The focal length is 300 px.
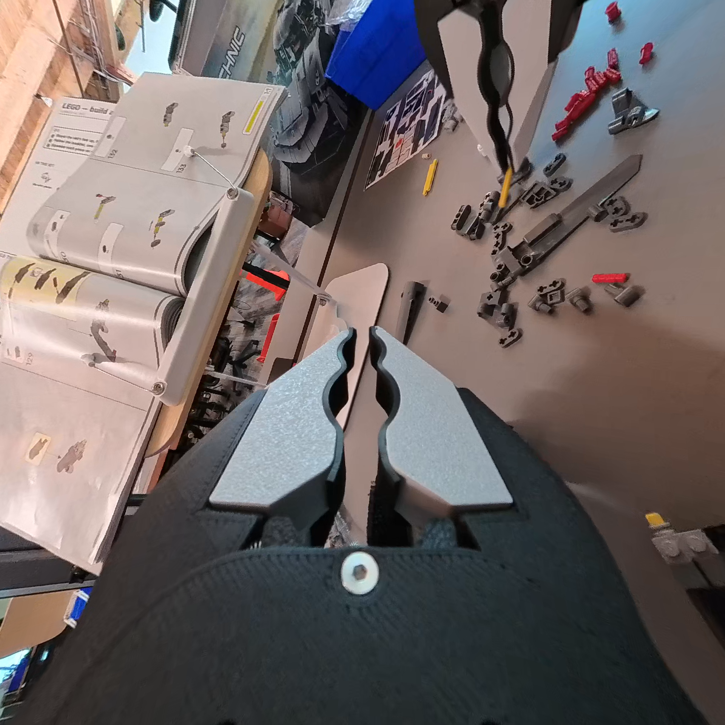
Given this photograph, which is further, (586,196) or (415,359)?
(586,196)

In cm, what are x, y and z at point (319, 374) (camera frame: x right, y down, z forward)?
(-1.4, 0.4, 10.2)

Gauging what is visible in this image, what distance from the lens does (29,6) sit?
12.420 ft

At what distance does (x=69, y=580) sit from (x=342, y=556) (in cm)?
87.1

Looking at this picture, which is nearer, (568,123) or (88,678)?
(88,678)

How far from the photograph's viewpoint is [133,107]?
34.3 cm

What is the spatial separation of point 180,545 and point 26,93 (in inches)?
267.33

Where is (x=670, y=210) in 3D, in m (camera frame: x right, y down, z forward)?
(0.162, -0.080, 0.160)

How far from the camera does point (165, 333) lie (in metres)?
0.268

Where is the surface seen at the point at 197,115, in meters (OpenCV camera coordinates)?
(-0.176, -0.264, 0.325)

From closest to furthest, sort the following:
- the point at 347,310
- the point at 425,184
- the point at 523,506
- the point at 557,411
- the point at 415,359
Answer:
1. the point at 523,506
2. the point at 415,359
3. the point at 557,411
4. the point at 425,184
5. the point at 347,310

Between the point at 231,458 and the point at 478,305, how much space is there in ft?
0.716

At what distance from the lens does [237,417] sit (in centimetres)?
8.5

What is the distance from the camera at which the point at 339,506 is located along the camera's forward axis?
0.275m

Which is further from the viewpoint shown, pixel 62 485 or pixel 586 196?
pixel 62 485

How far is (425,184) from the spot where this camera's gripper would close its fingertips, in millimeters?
281

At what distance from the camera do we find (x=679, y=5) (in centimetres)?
18.7

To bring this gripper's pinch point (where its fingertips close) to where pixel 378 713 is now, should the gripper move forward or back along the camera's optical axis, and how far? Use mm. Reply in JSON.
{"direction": "back", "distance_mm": 115}

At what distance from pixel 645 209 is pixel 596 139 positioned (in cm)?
7.3

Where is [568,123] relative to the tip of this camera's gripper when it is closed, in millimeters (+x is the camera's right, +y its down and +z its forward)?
(149, -158, 69)

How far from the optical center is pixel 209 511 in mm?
62

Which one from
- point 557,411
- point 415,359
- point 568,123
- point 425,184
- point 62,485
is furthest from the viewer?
point 425,184

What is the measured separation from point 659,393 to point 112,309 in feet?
1.276

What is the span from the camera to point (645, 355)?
15.0 centimetres

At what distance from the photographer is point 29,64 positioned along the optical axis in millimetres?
3918

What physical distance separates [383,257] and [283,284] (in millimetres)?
1850

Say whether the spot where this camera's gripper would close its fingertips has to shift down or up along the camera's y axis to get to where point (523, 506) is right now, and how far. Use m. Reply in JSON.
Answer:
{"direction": "down", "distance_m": 0.045}
